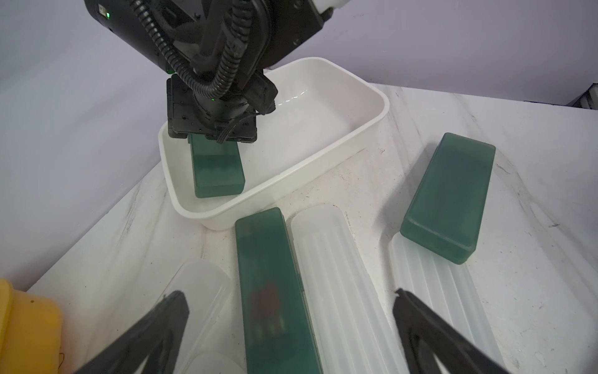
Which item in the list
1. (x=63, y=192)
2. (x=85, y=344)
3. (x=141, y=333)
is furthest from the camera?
(x=63, y=192)

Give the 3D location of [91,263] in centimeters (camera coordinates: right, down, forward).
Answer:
(-31.3, 11.4, 32.2)

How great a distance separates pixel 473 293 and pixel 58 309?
1.576 feet

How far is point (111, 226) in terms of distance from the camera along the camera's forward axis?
0.358 m

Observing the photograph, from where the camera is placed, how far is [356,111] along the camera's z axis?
1.306ft

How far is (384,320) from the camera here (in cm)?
22.4

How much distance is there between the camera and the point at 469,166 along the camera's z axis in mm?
284

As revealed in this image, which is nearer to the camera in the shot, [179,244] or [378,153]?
[179,244]

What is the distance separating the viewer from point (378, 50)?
50.0 cm

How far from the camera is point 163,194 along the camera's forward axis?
384 millimetres

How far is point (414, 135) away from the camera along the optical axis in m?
0.377

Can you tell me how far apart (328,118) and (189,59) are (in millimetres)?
313

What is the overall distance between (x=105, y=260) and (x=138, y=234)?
5.2cm

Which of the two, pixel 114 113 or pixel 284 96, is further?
pixel 284 96

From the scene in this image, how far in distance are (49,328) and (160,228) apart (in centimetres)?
14.8

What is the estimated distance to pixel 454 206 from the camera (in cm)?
24.5

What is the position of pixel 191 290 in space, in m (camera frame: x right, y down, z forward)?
(-0.135, 0.132, 0.277)

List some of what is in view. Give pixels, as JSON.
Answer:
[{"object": "clear case", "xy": [329, 275]}]
